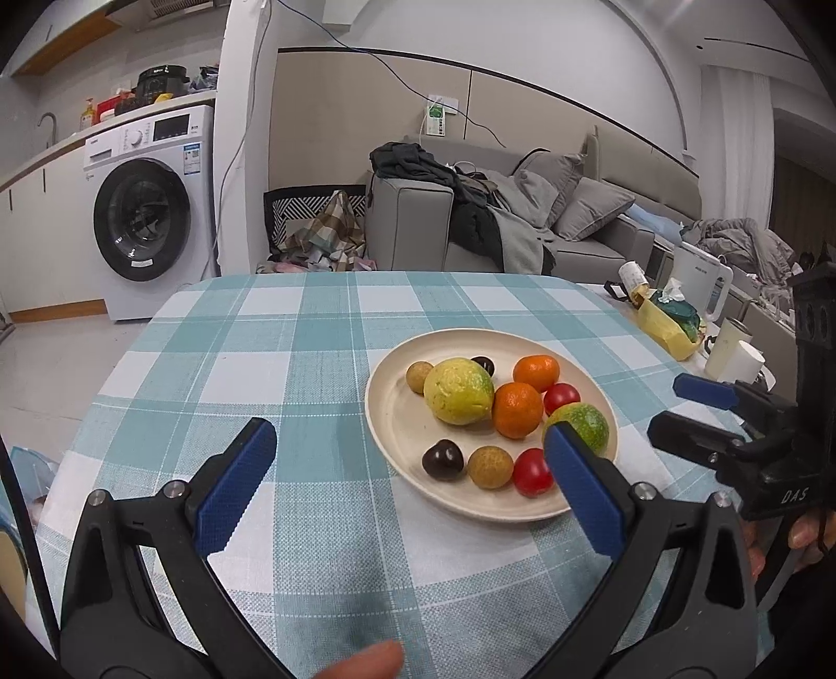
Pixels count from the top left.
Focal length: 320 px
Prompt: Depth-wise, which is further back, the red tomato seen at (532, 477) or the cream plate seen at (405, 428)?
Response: Of the two, the red tomato seen at (532, 477) and the cream plate seen at (405, 428), the farther is the cream plate.

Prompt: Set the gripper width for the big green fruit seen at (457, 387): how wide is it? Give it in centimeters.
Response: To fit around the big green fruit seen at (457, 387), the fingers should spread 5.6 centimeters.

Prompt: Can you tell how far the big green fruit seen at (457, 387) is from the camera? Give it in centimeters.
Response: The range from the camera to the big green fruit seen at (457, 387) is 24.4 centimeters.

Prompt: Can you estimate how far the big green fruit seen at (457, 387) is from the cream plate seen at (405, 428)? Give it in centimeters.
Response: The distance of the cream plate seen at (405, 428) from the big green fruit seen at (457, 387) is about 5.7 centimeters.

